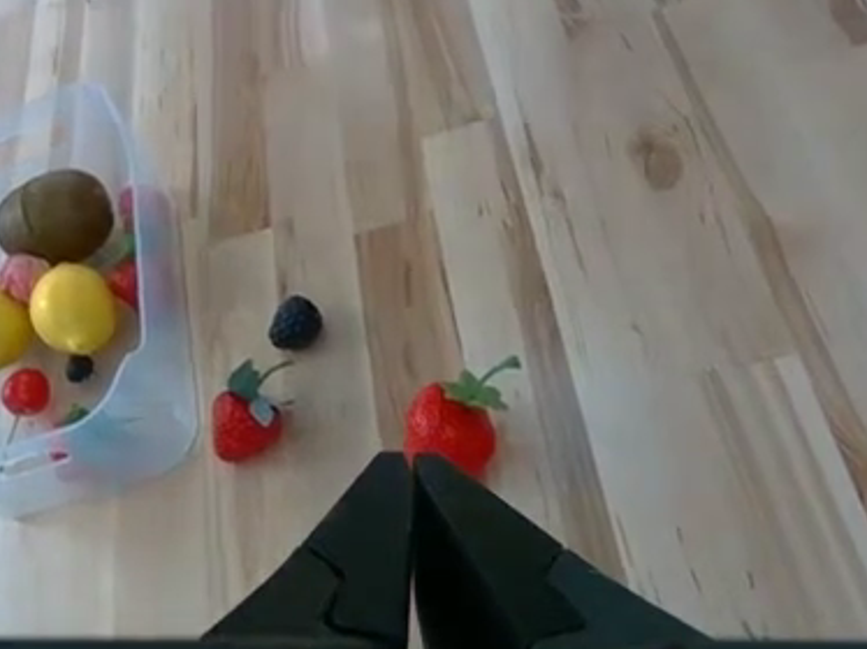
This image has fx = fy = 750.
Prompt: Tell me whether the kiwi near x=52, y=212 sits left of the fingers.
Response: Yes

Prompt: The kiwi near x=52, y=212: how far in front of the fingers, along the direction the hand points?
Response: 29.5cm

